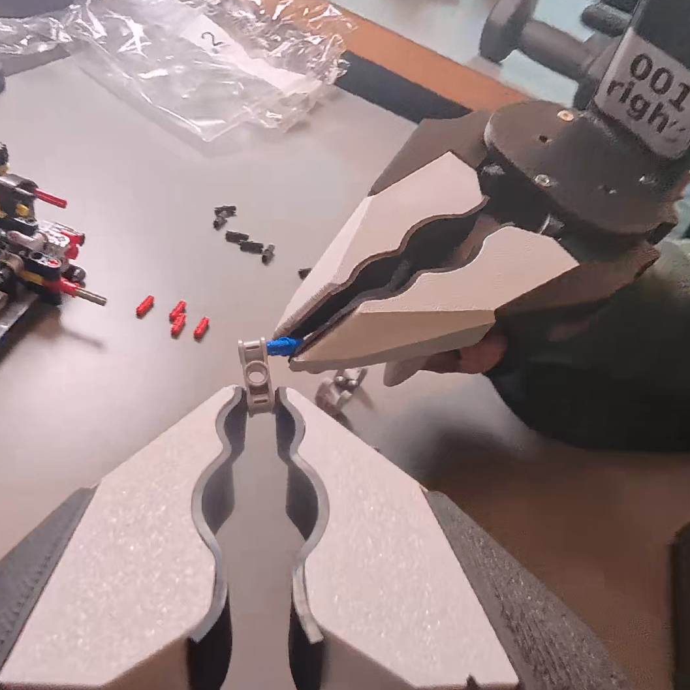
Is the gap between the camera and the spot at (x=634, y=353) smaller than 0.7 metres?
Yes
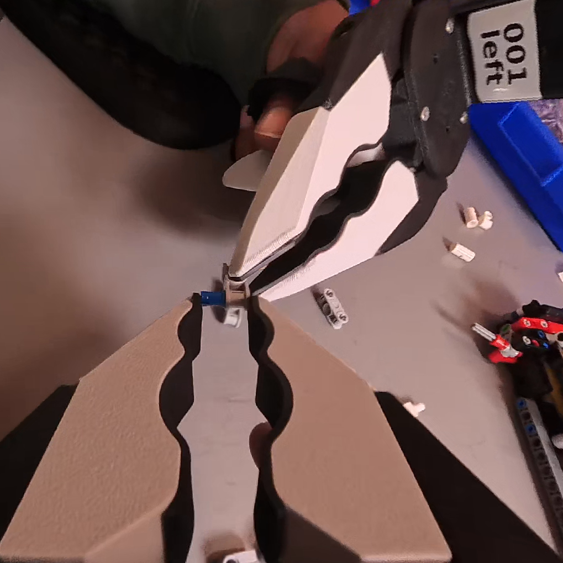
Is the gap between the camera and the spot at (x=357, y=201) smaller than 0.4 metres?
Yes
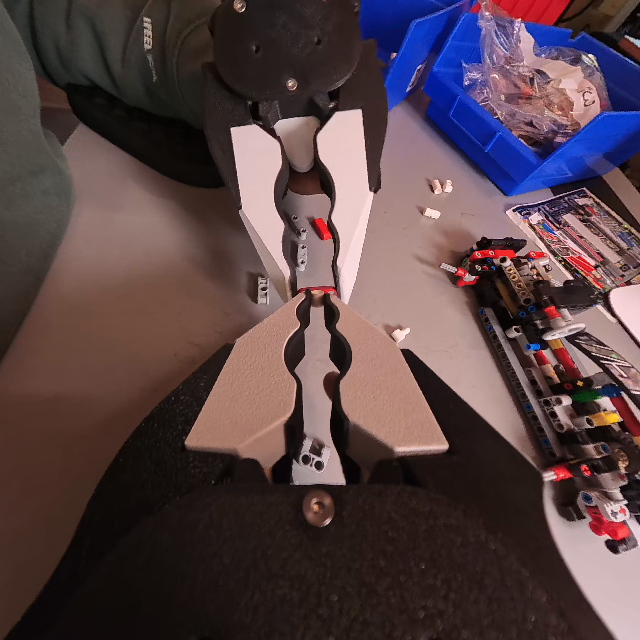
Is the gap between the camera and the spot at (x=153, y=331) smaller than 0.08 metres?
No
